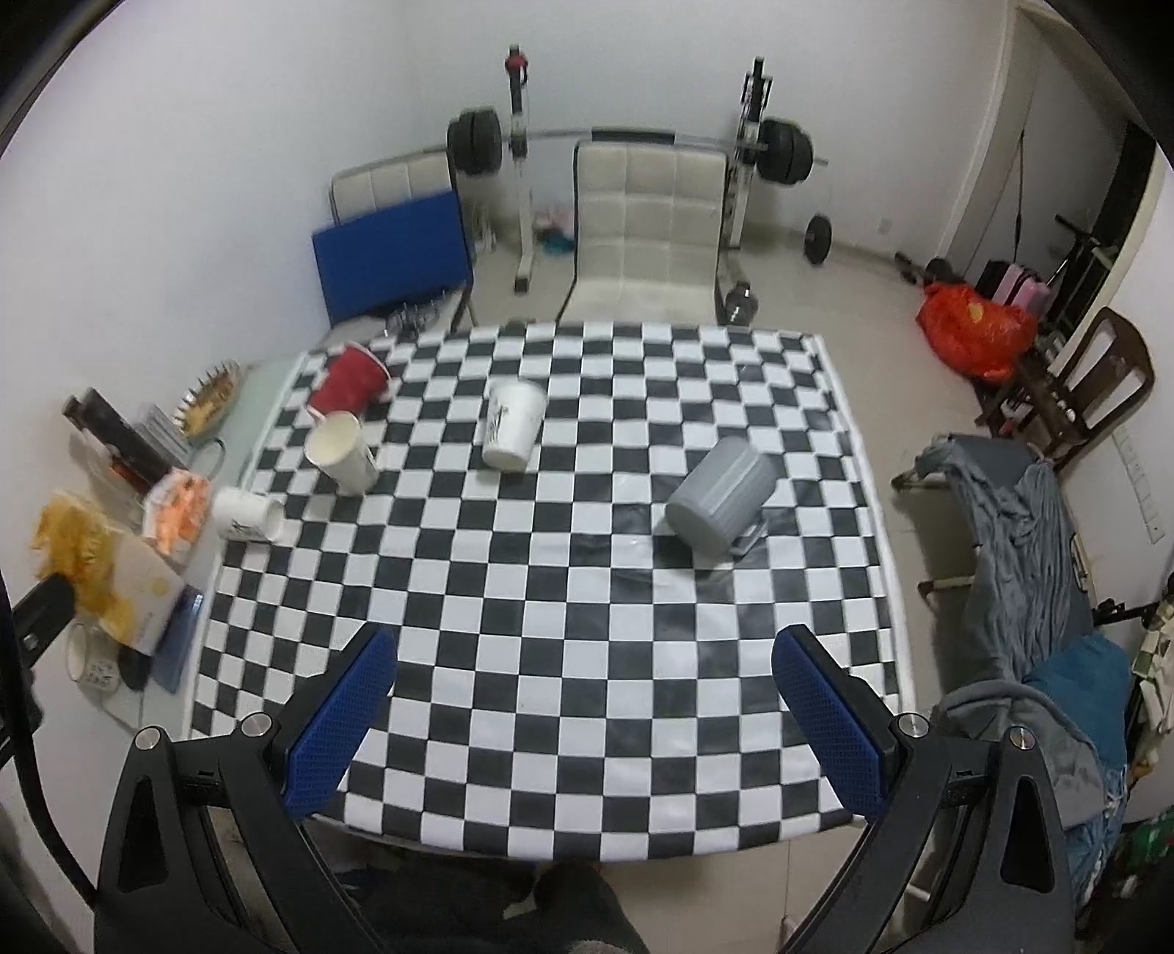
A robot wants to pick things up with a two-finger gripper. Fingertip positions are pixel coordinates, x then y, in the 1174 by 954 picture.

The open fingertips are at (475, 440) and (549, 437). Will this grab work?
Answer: Yes

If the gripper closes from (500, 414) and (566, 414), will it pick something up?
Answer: No

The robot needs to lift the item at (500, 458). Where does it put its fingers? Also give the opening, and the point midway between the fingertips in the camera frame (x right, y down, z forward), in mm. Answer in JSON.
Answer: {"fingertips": [[481, 427], [547, 428]], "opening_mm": 79, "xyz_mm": [-81, -80, 518]}

